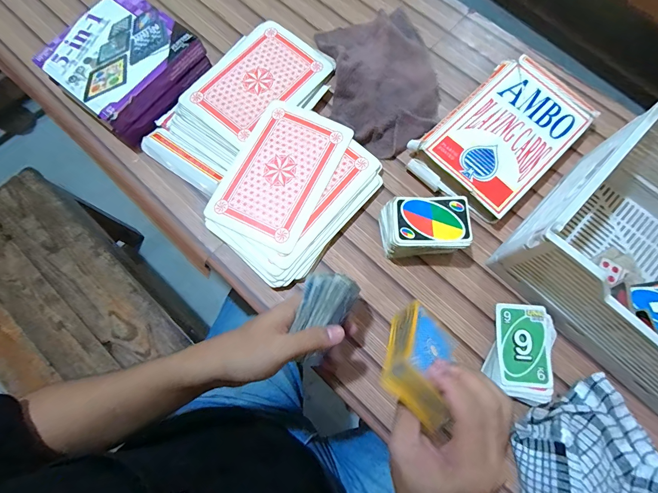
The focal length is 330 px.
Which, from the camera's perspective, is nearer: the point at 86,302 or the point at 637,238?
the point at 637,238

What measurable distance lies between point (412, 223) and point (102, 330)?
0.662 metres

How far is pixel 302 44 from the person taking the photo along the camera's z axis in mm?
482

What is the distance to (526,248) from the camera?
325mm

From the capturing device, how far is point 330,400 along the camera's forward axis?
1109 mm

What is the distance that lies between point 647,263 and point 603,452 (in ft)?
0.751

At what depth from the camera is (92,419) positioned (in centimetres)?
31.6

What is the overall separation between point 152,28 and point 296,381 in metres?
0.572

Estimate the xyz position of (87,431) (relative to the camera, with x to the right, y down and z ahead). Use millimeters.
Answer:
(-229, 176, 318)

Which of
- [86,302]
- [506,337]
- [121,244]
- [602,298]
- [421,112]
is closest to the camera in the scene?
[602,298]

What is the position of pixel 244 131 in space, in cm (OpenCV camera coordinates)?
(-11.1, -15.1, 44.0)

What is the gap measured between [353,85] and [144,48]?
27.4 centimetres

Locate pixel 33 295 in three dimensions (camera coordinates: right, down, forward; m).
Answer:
(-0.619, 0.103, 0.703)

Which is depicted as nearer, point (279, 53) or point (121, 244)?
point (279, 53)

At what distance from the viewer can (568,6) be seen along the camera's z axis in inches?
47.98

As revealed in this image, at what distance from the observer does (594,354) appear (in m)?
0.366

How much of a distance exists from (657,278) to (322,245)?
1.304 ft

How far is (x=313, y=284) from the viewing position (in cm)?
29.9

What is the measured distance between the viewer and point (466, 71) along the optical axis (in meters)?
0.480

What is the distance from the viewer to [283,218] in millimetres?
406

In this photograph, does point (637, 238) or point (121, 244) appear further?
point (121, 244)

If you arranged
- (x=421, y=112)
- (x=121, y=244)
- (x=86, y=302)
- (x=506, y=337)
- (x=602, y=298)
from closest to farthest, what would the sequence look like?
(x=602, y=298) < (x=506, y=337) < (x=421, y=112) < (x=86, y=302) < (x=121, y=244)

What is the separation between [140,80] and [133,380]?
0.356 meters
